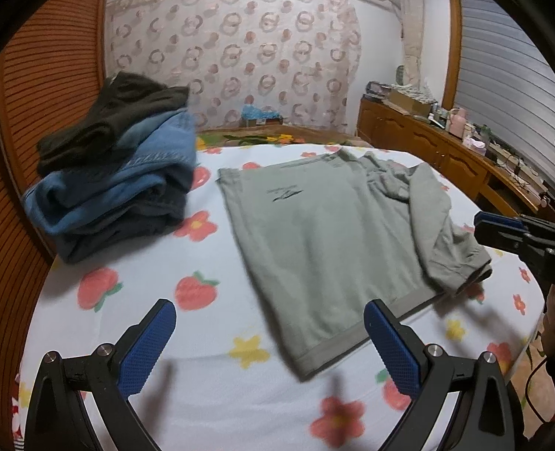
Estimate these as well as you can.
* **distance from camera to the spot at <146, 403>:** 0.09 m
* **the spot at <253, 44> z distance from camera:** 1.51 m
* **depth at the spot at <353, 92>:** 1.89 m
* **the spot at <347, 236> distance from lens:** 0.21 m
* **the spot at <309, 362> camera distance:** 0.12 m
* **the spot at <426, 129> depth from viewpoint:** 1.29 m
